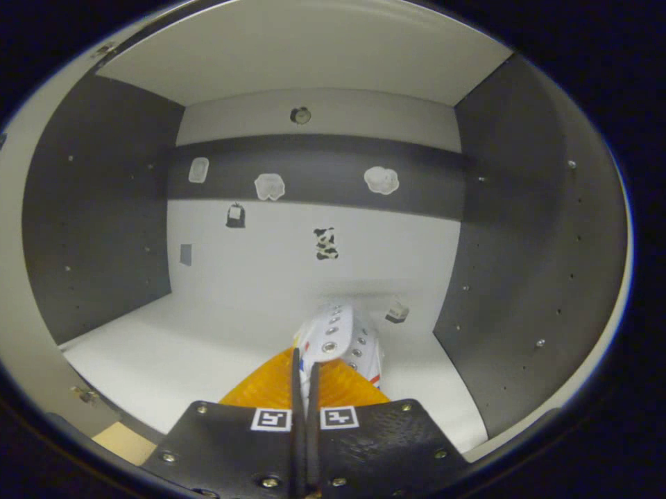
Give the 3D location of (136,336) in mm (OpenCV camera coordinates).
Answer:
(-273, 142, 197)

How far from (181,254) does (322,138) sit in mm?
319

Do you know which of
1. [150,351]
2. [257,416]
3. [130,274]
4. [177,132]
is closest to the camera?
[257,416]

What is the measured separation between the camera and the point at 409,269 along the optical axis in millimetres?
322

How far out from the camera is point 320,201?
0.31m

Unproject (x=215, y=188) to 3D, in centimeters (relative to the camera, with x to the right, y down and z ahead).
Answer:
(-18.0, -11.0, 29.9)

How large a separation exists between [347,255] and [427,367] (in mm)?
210

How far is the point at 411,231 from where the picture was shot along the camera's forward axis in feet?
1.02

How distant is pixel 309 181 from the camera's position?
304 mm

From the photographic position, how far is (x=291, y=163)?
296 mm

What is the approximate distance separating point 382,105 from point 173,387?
19.80 inches

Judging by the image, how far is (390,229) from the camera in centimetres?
30.9

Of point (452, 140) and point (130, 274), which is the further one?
point (452, 140)

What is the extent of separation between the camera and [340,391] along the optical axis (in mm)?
89

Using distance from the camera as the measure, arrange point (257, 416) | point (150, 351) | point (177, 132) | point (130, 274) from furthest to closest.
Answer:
point (177, 132), point (130, 274), point (150, 351), point (257, 416)

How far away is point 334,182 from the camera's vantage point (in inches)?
12.00

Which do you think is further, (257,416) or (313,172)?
(313,172)

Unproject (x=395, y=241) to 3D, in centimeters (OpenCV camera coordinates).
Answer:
(9.2, -1.3, 31.3)

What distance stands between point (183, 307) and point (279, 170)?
12.48 inches

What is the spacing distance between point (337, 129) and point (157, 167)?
11.95 inches

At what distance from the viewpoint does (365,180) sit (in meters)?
0.30

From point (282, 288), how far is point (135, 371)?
25.8cm
